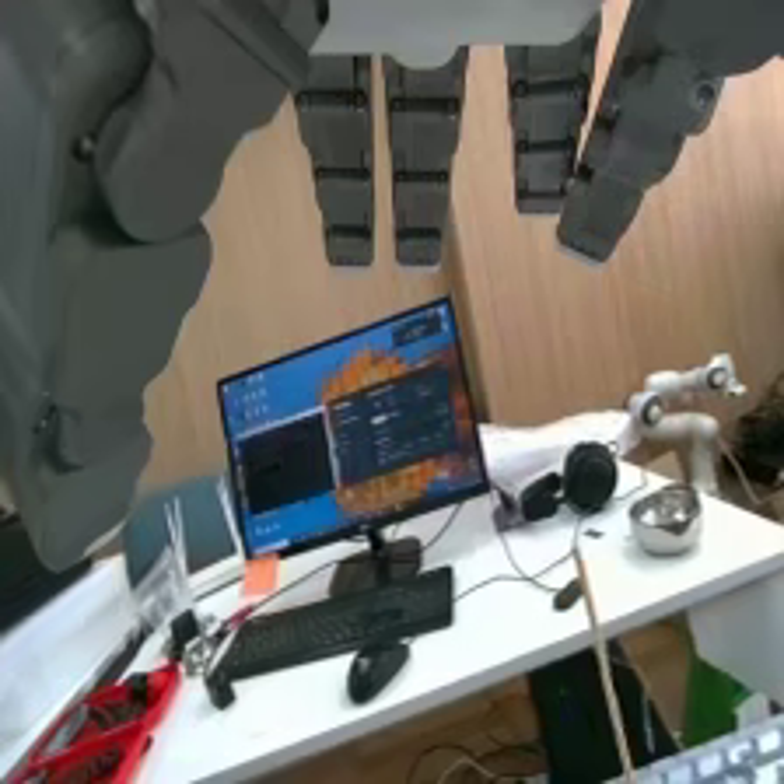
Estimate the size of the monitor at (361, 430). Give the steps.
True size: about 53.4 cm
Opposite edges: (231, 474), (466, 396)
Apparent size = sqrt((466 - 231)^2 + (474 - 396)^2) = 248 px
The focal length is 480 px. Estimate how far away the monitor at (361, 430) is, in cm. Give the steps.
Distance from the camera = focal length * true size / apparent size = 480 * 53.4 / 248 = 103.4 cm
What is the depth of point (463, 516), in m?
1.170
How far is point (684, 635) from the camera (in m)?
1.824
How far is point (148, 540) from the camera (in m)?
2.546
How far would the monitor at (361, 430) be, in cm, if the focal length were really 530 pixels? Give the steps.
Distance from the camera = focal length * true size / apparent size = 530 * 53.4 / 248 = 114.1 cm
